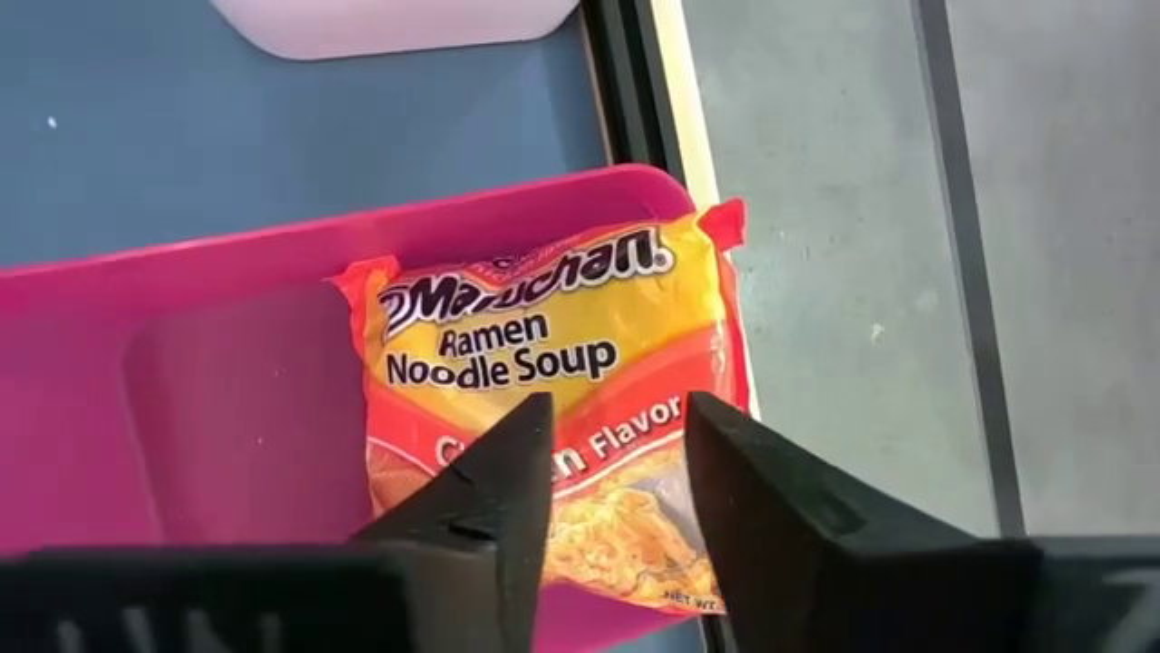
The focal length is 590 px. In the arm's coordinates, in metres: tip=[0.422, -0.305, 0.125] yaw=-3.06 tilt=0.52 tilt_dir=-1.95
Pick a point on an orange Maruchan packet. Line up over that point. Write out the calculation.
Orange Maruchan packet: pixel (593, 320)
Where the gripper would land: (596, 423)
Error right in the image: about 0.000 m
Error up in the image: about 0.023 m
Image right, in the arm's axes = (cos(yaw), sin(yaw)) = (cos(-3.06), sin(-3.06)) = (-0.997, -0.082)
Image up, in the arm's axes = (-sin(yaw), cos(yaw)) = (0.082, -0.997)
Move = error right * image right + error up * image up = 0.000 * (-0.997, -0.082) + 0.023 * (0.082, -0.997) = (0.002, -0.023) m
New position = tip + move = (0.422, -0.305) + (0.002, -0.023) = (0.424, -0.328) m
Distance to move = sqrt(0.002^2 + (-0.023)^2) = 0.023 m
Already lined up (within 0.02 m)? 0.023 >= 0.02, so no
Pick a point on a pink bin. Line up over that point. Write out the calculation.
Pink bin: pixel (183, 392)
Where the gripper would land: (596, 423)
Error right in the image: about -0.114 m
Error up in the image: about 0.006 m
Image right, in the arm's axes = (cos(yaw), sin(yaw)) = (cos(-3.06), sin(-3.06)) = (-0.997, -0.082)
Image up, in the arm's axes = (-sin(yaw), cos(yaw)) = (0.082, -0.997)
Move = error right * image right + error up * image up = -0.114 * (-0.997, -0.082) + 0.006 * (0.082, -0.997) = (0.114, 0.003) m
New position = tip + move = (0.422, -0.305) + (0.114, 0.003) = (0.536, -0.302) m
Distance to move = sqrt(0.114^2 + 0.003^2) = 0.114 m
Already lined up (within 0.02 m)? 0.114 >= 0.02, so no
